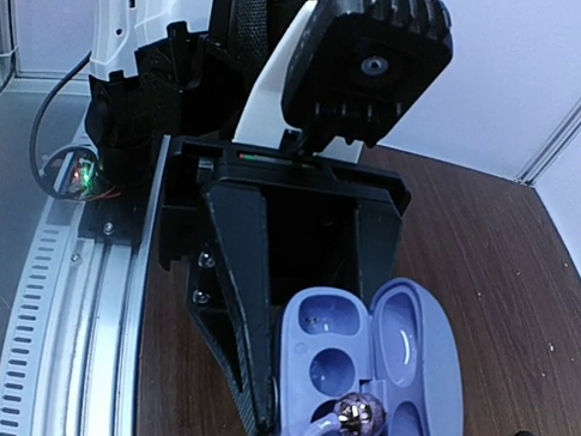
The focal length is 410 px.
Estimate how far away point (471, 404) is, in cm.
41.6
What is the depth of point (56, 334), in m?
0.31
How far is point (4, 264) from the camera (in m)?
0.32
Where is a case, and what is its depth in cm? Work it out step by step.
Pixel: (391, 350)
Endpoints: (277, 386), (462, 397)
Apparent size = √((462 - 277)² + (397 - 386)²) = 185 px
True size ≈ 4.7 cm
Distance = focal length × true size / apparent size = 410 × 4.7 / 185 = 10.4 cm
